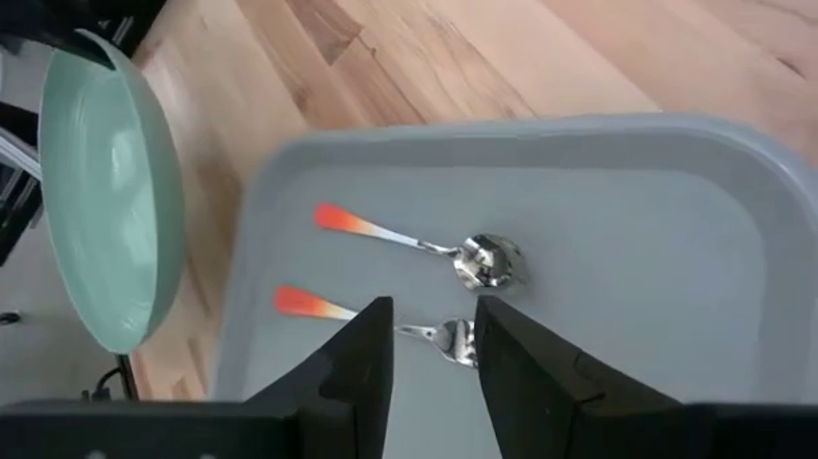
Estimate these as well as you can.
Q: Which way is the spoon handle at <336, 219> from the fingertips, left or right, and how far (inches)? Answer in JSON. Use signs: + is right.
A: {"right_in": -2.1}
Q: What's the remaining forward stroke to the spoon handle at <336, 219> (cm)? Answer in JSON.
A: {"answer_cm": 21.4}
